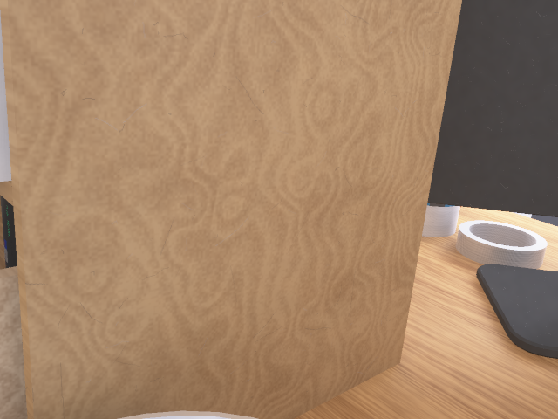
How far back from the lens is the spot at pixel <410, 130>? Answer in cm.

33.8 centimetres

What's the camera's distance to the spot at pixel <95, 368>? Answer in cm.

24.0 centimetres

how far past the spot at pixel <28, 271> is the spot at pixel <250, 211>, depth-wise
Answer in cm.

6.3 centimetres

